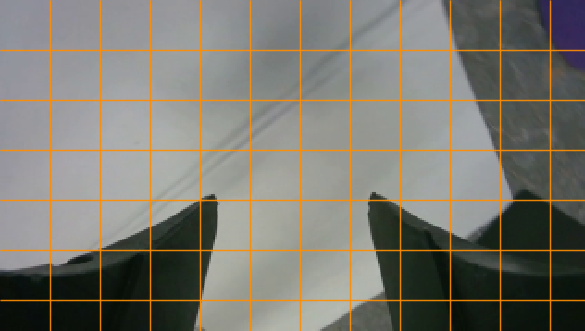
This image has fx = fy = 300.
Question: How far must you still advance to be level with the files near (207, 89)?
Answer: Roughly 2.9in

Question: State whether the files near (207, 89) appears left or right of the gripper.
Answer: Left

